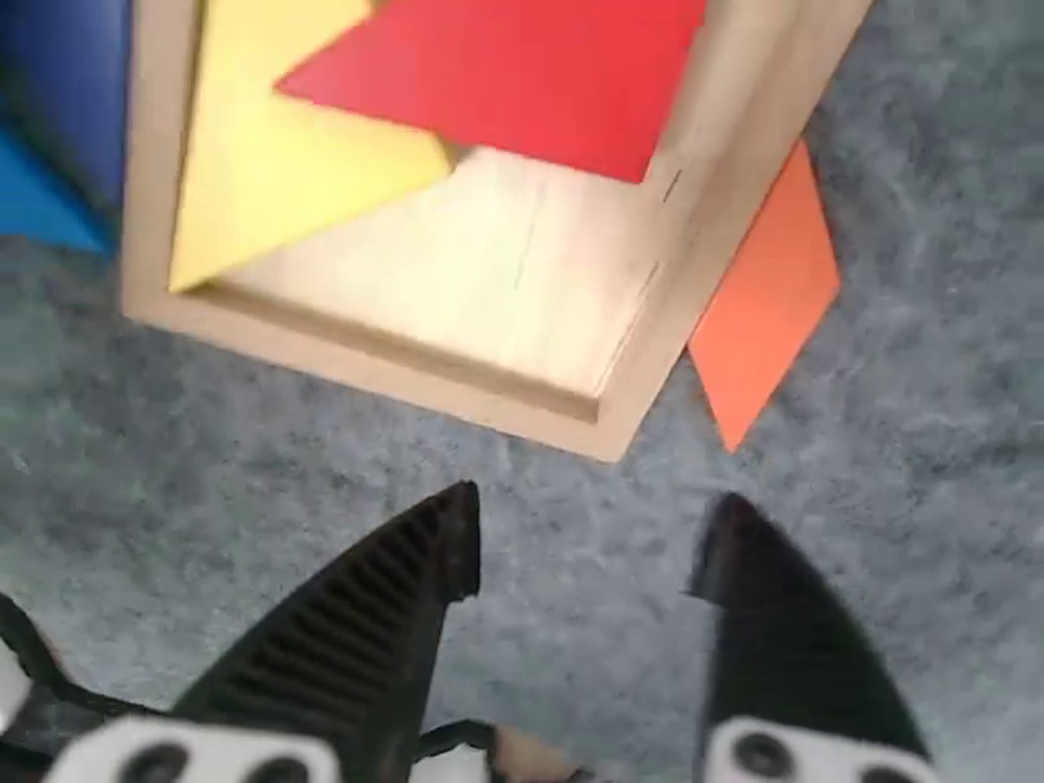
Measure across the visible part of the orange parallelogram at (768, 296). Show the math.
Actual span ≈ 2.5 cm
Endpoints: (726, 273), (818, 324)
Span in pixels = √((818 - 726)² + (324 - 273)²) = 105 px
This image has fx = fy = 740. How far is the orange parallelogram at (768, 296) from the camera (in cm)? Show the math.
Depth = focal length × actual span / span in pixels = 740 × 2.5 / 105 = 17.6 cm
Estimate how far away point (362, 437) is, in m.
0.20
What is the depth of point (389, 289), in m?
0.18
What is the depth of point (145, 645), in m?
0.25
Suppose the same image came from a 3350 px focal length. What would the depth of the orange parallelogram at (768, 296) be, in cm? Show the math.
Depth = focal length × actual span / span in pixels = 3350 × 2.5 / 105 = 79.8 cm
